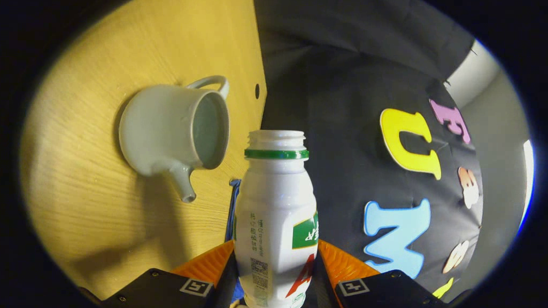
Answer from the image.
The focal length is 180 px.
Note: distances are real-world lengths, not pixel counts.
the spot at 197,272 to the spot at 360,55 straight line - 34 inches.
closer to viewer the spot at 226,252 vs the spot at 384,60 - The spot at 226,252.
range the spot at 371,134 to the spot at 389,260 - 19 inches.
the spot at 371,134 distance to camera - 20 inches.
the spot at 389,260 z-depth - 13 inches.
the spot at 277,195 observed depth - 3 inches.
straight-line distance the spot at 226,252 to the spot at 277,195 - 3 inches.
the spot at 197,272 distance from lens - 3 inches.
